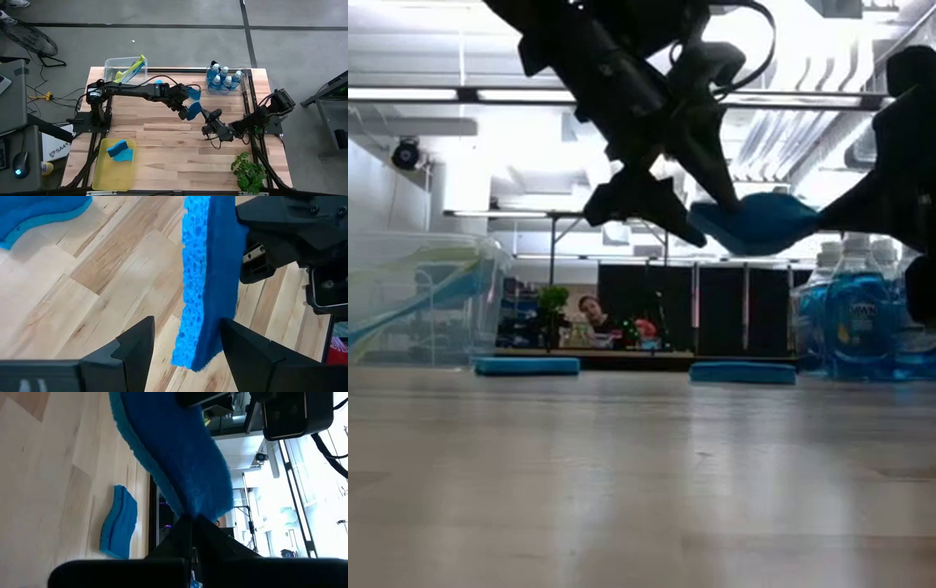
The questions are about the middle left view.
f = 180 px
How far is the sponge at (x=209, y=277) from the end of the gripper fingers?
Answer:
3.3 centimetres away.
